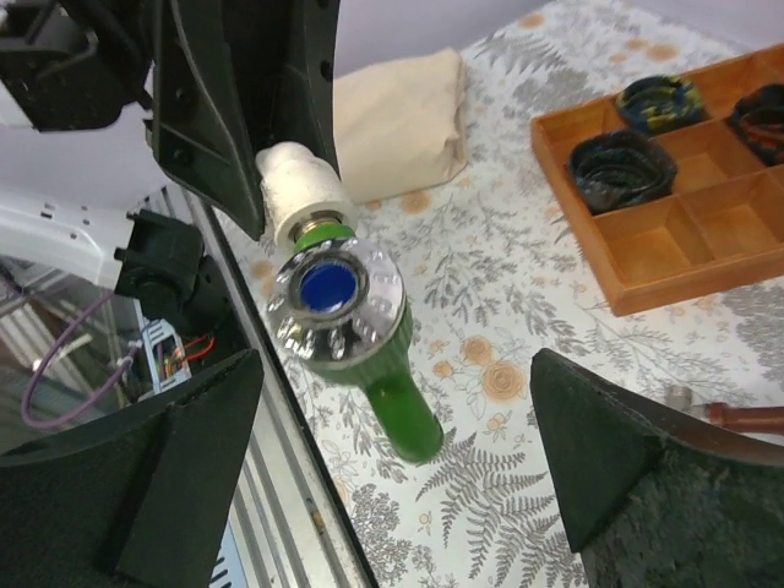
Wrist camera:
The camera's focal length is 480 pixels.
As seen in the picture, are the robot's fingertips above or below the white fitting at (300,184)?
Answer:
Below
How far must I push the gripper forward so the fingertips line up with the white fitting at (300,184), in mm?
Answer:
79 millimetres
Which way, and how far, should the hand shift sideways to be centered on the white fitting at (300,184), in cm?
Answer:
Left 4 centimetres
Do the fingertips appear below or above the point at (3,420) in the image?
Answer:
Above
